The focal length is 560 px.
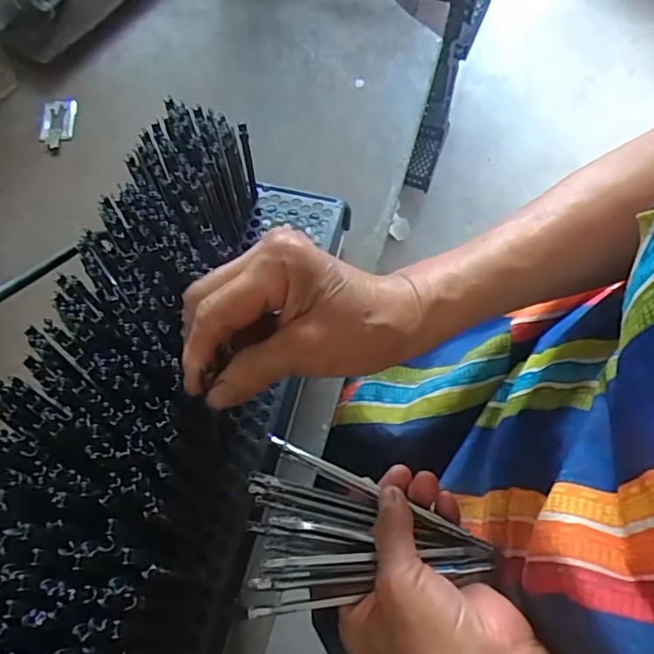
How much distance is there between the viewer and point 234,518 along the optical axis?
1.087ft

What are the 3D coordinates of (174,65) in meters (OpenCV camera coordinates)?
(-0.168, -0.289, 0.621)

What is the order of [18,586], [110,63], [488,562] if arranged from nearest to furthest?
[18,586]
[488,562]
[110,63]

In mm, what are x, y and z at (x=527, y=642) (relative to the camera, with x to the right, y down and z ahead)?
(95, 149, 267)

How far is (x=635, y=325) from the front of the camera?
220 mm

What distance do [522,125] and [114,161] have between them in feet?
3.643

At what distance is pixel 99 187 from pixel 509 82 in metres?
1.249

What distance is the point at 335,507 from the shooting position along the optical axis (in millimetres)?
328

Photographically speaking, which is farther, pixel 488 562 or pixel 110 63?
pixel 110 63

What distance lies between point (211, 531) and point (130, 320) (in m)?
0.130

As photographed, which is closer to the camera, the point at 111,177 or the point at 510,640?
the point at 510,640

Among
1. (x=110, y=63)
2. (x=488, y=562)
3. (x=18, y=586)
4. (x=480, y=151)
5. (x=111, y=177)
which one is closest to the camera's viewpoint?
(x=18, y=586)

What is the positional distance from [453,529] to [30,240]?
0.442 m

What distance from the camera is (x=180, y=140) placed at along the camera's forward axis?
0.377m

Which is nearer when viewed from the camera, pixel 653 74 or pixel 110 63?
pixel 110 63

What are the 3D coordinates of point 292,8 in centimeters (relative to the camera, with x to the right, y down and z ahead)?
(-4.1, -37.9, 67.1)

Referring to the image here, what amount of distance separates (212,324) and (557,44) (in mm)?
1579

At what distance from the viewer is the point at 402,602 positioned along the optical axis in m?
0.268

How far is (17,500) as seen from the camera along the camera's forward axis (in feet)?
0.856

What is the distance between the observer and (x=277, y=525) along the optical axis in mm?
320

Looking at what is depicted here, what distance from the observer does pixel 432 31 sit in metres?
0.651

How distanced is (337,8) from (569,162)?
88.1 centimetres

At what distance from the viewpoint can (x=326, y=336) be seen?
0.256 meters
